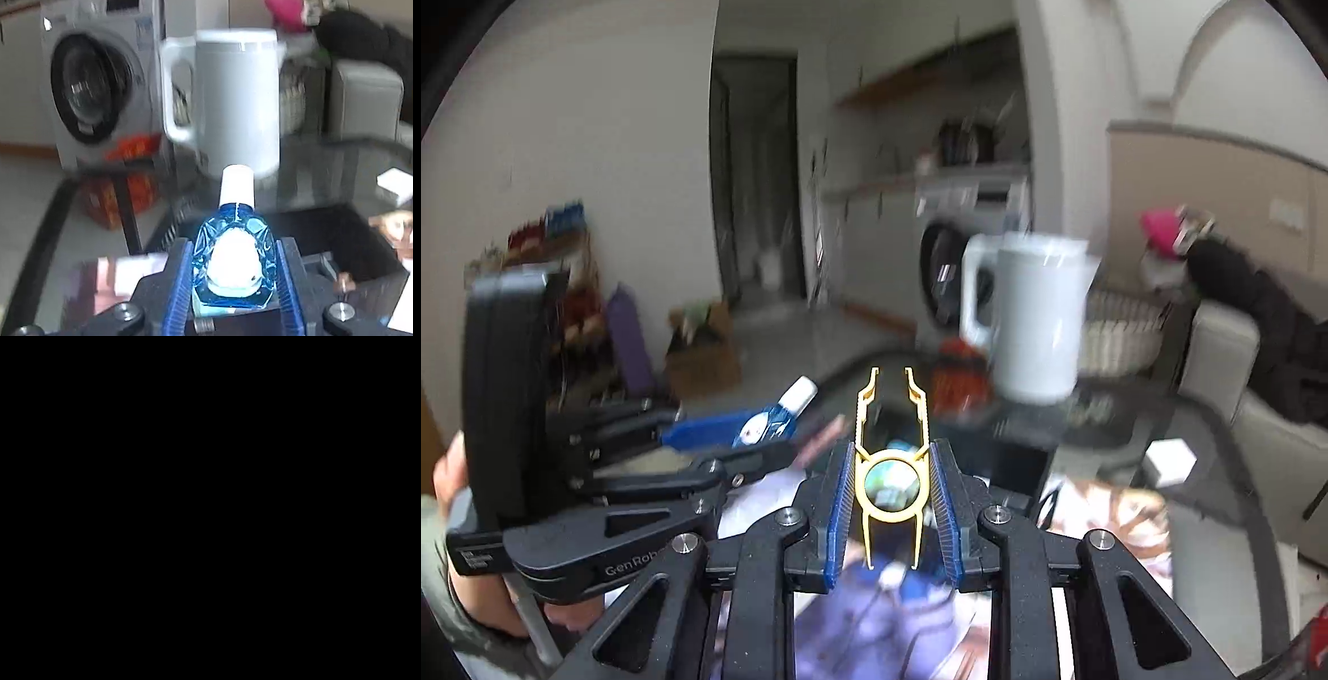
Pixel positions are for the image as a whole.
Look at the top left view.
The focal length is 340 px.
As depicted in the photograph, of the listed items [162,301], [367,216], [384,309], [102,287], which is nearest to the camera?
[162,301]

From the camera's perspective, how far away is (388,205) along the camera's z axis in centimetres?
43.1

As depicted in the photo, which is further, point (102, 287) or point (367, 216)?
point (367, 216)

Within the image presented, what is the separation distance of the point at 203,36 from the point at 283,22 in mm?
925

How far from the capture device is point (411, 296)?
273 millimetres

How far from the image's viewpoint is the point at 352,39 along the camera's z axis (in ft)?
3.382

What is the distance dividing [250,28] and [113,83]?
2.684 feet

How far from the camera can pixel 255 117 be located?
0.504 meters

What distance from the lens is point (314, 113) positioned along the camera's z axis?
1.310 metres

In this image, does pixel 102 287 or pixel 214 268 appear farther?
pixel 102 287

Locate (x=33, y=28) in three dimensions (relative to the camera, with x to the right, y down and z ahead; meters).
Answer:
(-0.887, -0.685, 1.424)

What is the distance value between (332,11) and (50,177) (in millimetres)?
1457

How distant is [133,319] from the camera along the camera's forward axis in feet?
0.247

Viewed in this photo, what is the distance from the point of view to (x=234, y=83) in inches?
18.75

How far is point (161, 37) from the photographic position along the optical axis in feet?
4.016

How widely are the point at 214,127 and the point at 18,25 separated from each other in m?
1.518

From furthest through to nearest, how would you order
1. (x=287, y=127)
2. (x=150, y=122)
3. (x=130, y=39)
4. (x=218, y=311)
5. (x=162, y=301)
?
(x=150, y=122) > (x=130, y=39) > (x=287, y=127) > (x=218, y=311) > (x=162, y=301)

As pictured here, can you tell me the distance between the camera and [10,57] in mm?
1544

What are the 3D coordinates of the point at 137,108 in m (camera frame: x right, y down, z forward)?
(-0.281, -0.239, 1.337)

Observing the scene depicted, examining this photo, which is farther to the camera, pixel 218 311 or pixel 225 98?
pixel 225 98

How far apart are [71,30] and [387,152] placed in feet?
4.116

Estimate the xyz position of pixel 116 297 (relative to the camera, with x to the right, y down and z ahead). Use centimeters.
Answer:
(-9.2, 12.8, 31.0)

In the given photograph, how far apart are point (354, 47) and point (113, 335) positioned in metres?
1.203
